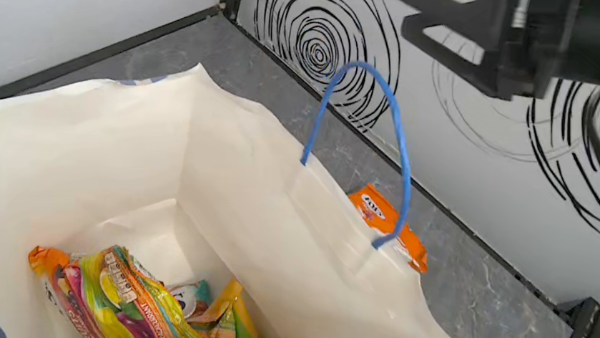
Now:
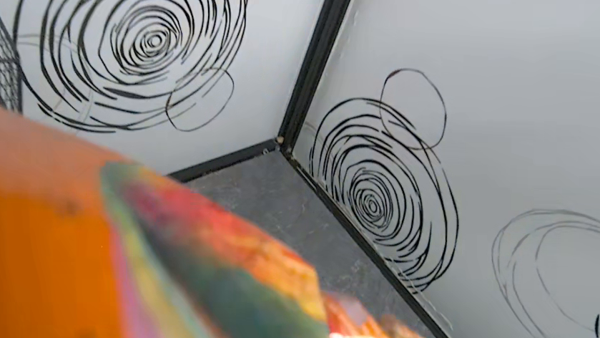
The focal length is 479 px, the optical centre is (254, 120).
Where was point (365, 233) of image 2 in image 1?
[313, 84]
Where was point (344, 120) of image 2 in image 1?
out of view
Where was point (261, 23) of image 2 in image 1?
out of view
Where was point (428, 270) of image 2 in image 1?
[374, 106]
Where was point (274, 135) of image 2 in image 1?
[216, 1]
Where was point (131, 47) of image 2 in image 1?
out of view
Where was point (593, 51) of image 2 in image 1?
out of view
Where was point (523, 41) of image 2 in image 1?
out of view
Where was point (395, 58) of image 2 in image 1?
out of view
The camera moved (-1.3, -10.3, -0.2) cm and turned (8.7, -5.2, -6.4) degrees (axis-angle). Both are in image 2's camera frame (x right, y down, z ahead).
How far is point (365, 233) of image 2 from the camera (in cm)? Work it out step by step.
Same point in image 1: (313, 84)
Lens distortion: small, but non-square pixels can throw off triangulation
Depth ≈ 86.7 cm
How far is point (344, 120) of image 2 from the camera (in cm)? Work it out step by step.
Same point in image 1: out of view, so can't triangulate
Depth ≈ 85.1 cm
